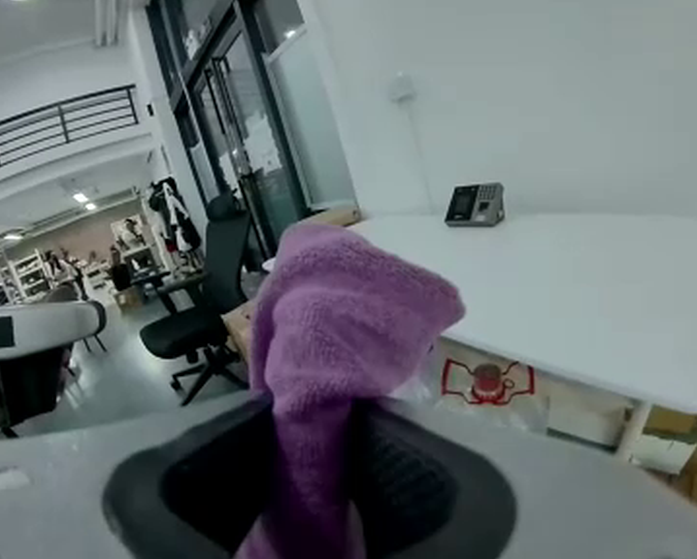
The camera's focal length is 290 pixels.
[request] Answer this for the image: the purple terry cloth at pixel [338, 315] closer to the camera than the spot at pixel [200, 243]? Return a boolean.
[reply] True
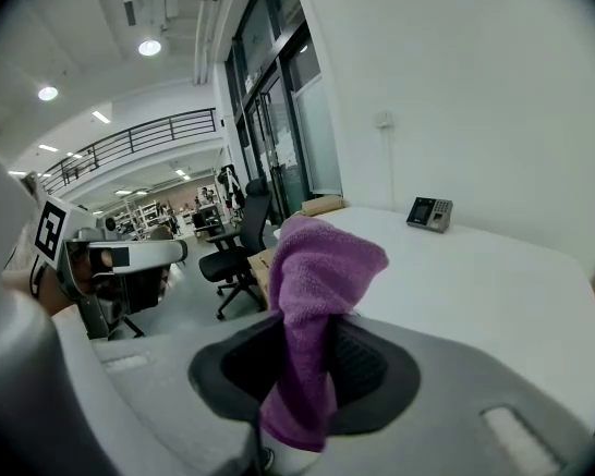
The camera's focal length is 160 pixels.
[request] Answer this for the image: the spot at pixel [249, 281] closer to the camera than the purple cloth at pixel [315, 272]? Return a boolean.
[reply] False
